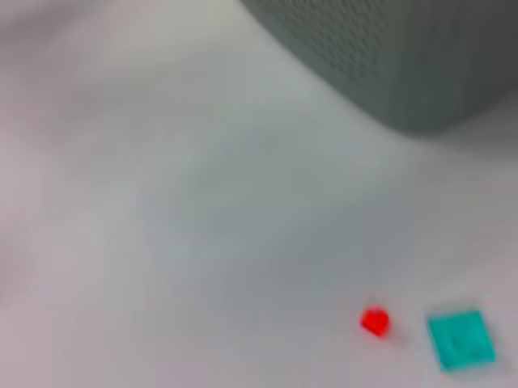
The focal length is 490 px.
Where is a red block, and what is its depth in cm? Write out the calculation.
Location: (374, 322)
Edges: (369, 332), (384, 310)
Size in pixels = √((384 - 369)² + (332 - 310)²) = 27 px
Real size ≈ 1.7 cm
Depth = focal length · real size / size in pixels = 490 · 1.7 / 27 = 30.9 cm
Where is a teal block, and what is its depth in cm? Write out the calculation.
Location: (461, 340)
Edges: (453, 312), (470, 367)
Size in pixels = √((470 - 453)² + (367 - 312)²) = 58 px
Real size ≈ 3.4 cm
Depth = focal length · real size / size in pixels = 490 · 3.4 / 58 = 28.7 cm
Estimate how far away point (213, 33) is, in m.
0.466
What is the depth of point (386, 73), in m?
0.319
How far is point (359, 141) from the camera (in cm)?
38.5
